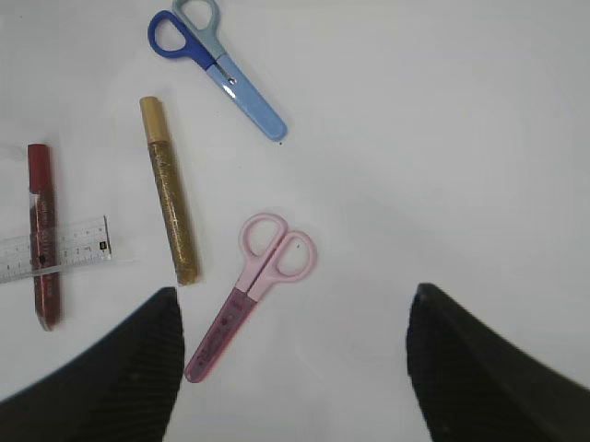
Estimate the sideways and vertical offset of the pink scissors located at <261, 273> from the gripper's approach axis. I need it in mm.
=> left 18 and down 92
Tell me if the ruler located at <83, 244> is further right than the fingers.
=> No
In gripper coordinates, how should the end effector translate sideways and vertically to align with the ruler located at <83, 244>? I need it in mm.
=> left 134 and down 75
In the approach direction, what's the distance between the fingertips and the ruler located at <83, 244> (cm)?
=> 17
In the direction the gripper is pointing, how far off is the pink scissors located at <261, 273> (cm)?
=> 15
